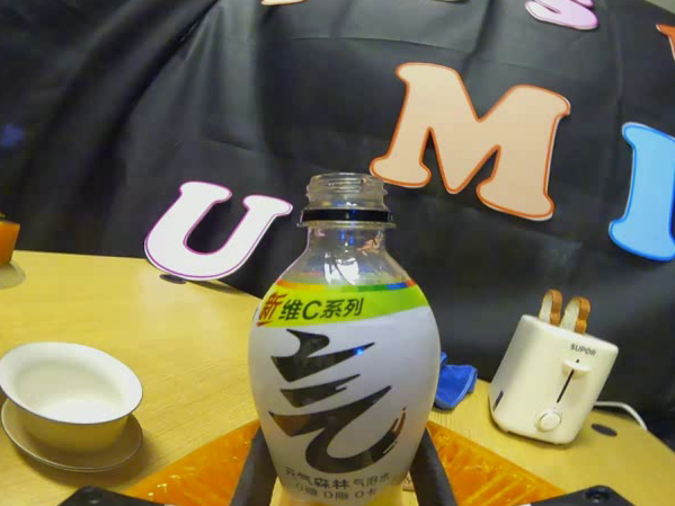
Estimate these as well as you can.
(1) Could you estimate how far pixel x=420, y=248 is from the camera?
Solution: Around 28.4 in.
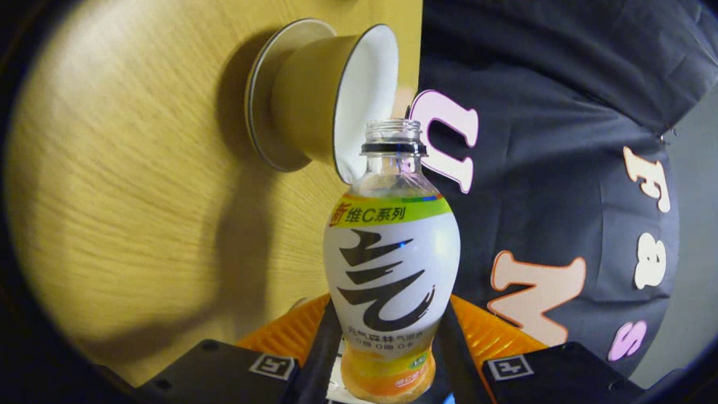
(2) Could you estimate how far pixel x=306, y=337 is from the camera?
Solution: Around 4.0 in.
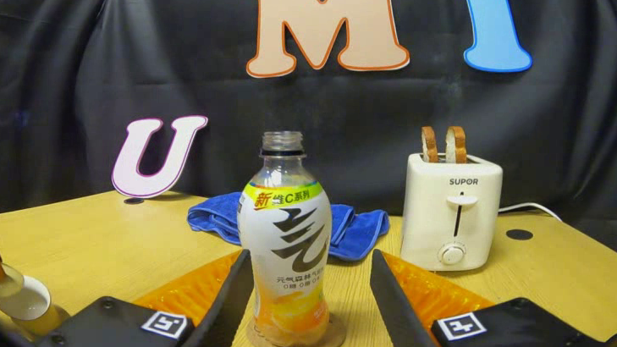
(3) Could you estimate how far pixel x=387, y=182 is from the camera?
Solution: Around 23.8 in.
